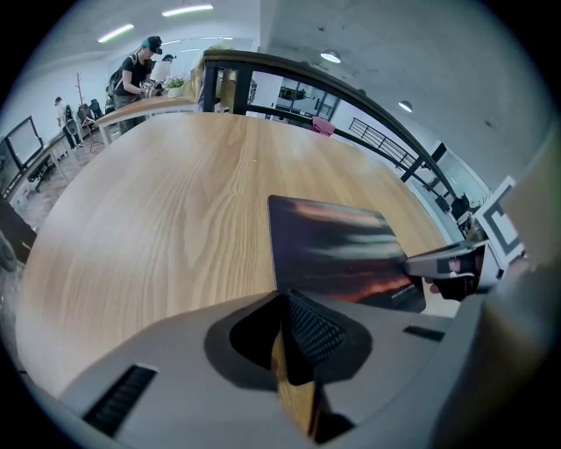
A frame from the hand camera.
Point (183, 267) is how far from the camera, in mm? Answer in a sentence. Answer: The z-distance from the camera to point (183, 267) is 93 mm.
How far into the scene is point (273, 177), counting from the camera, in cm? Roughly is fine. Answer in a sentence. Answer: The z-distance from the camera to point (273, 177) is 20 cm.
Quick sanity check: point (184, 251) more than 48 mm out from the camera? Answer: yep
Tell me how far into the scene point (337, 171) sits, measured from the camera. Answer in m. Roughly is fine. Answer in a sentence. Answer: Looking through the camera, point (337, 171) is about 0.29 m away.
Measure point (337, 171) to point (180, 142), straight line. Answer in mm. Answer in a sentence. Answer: Point (337, 171) and point (180, 142) are 352 mm apart.
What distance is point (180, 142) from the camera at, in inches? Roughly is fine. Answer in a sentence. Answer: The estimated depth of point (180, 142) from the camera is 8 in.
